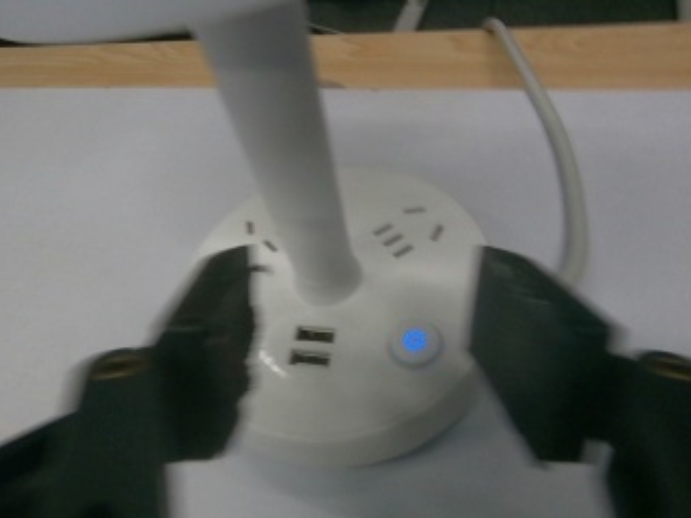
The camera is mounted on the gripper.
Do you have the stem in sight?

yes

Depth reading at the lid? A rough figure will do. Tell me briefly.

I can't see the lid here.

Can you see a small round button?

yes

